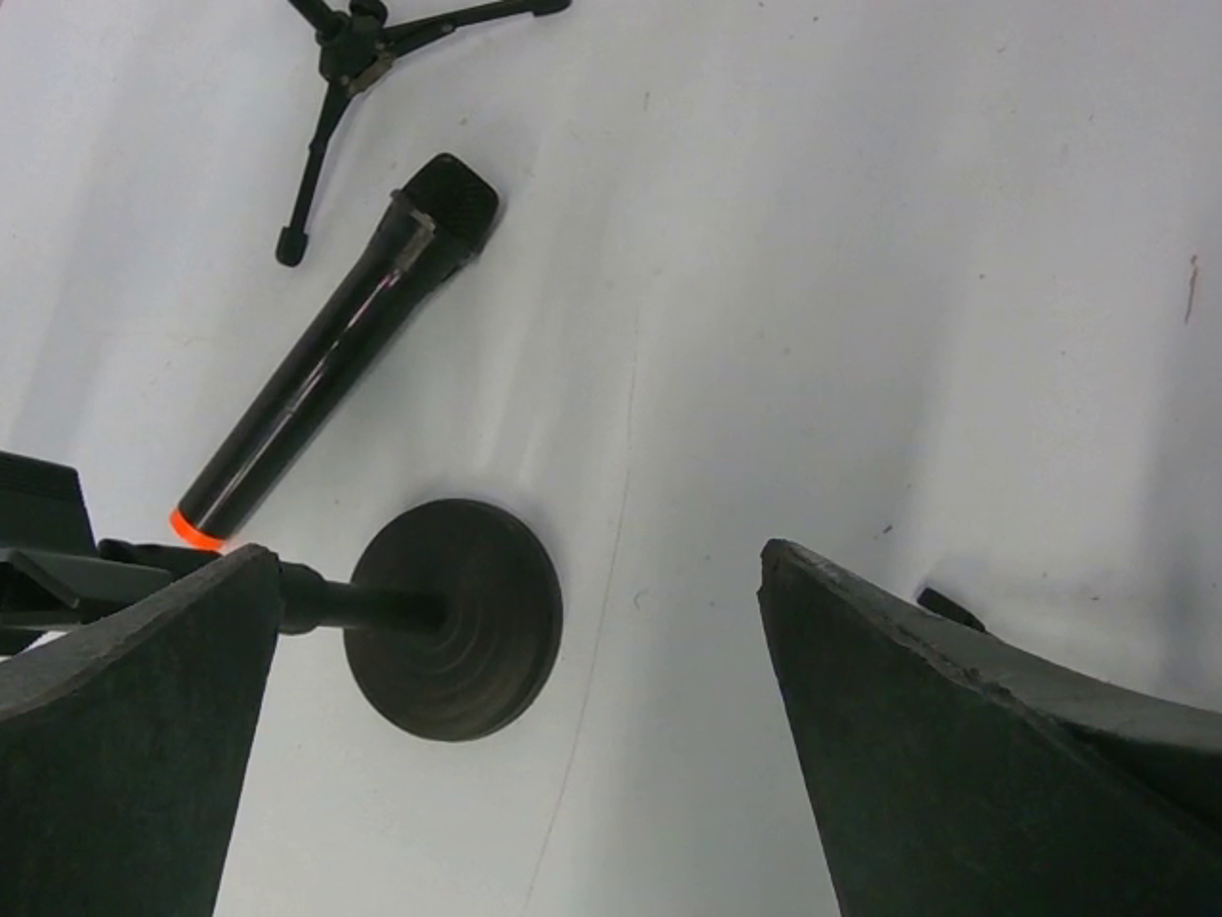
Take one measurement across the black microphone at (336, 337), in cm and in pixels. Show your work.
Real size ≈ 23.9 cm
Edges: (173, 525), (477, 176)
Size in the image = sqrt((477 - 173)^2 + (525 - 176)^2) = 463 px
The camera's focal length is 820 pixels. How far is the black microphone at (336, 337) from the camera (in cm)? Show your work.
Distance from the camera = focal length * real size / size in the image = 820 * 23.9 / 463 = 42.3 cm
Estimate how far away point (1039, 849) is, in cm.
7.0
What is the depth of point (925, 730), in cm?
9.0
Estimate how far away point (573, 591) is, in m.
0.36
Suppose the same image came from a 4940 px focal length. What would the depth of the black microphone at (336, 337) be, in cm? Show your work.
Distance from the camera = focal length * real size / size in the image = 4940 * 23.9 / 463 = 255.0 cm
